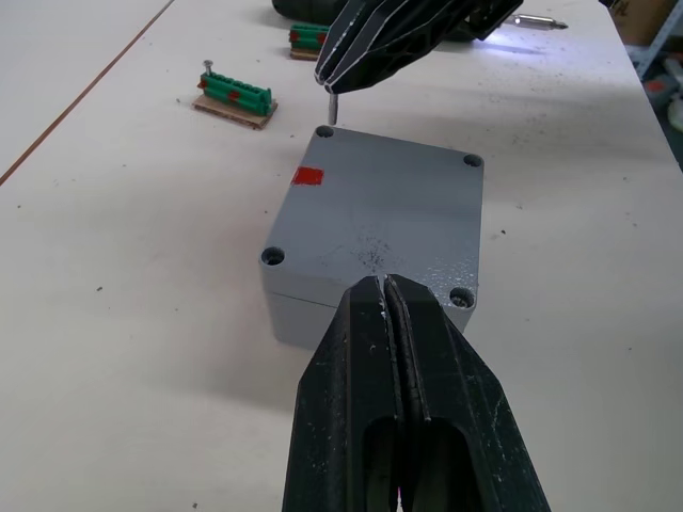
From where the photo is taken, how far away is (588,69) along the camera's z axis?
33.1 centimetres

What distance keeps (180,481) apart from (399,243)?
0.375ft

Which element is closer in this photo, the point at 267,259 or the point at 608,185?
the point at 267,259

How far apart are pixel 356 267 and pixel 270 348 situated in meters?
0.068

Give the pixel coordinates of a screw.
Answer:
(332, 107)

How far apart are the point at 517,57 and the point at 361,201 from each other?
10.54 inches

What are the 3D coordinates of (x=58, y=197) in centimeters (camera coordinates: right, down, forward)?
(-15.3, -3.0, 22.6)

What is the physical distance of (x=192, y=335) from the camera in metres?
0.182

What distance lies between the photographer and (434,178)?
0.538 ft

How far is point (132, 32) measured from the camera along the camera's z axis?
33.2 cm

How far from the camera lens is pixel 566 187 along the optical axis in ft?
0.814

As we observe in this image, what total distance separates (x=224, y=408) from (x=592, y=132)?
28.4 cm

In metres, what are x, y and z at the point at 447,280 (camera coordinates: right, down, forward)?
(0.032, 0.008, 0.128)

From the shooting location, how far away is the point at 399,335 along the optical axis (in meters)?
0.072

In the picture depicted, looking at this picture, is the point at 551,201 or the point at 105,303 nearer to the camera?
the point at 105,303

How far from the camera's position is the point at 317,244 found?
14.2cm

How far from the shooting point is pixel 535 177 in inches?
9.90

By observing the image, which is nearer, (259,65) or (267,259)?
(267,259)
